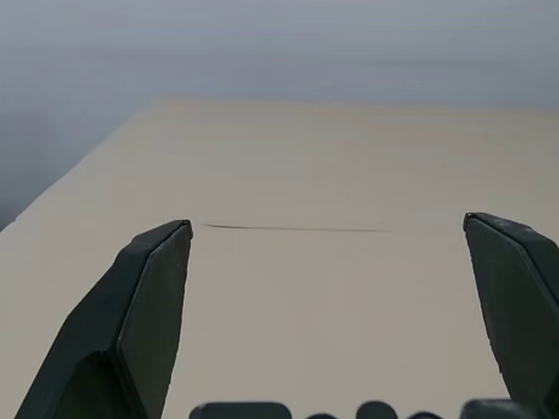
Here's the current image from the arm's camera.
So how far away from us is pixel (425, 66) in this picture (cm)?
Roughly 104.2 cm.

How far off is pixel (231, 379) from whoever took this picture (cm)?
Roughly 29.1 cm.

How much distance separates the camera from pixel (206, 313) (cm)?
Roughly 35.0 cm.

